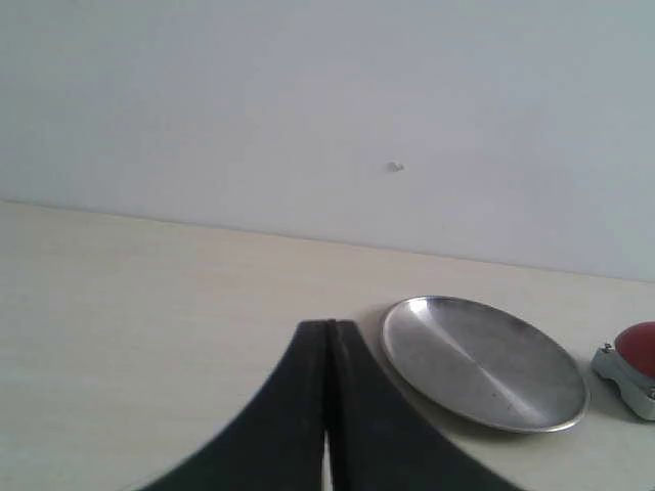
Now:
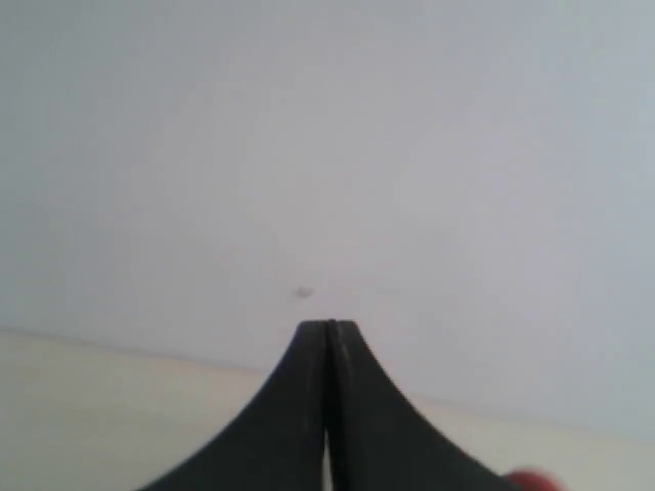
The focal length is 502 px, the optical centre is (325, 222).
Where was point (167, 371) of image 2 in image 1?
[257, 253]
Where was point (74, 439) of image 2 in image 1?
[180, 312]
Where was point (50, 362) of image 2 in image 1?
[151, 247]
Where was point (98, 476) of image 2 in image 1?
[205, 342]
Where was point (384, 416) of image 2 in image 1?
on the gripper
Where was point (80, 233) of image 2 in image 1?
[160, 123]
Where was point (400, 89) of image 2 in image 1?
out of view
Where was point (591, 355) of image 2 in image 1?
out of view
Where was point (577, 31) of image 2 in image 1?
out of view
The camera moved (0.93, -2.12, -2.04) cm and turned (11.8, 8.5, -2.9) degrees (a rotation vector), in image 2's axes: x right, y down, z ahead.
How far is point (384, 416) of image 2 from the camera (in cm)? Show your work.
Same point in image 1: it moves with the camera, so can't triangulate
Depth: about 7.6 cm
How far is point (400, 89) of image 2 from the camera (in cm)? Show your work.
Same point in image 1: out of view, so can't triangulate
Depth: about 62.7 cm
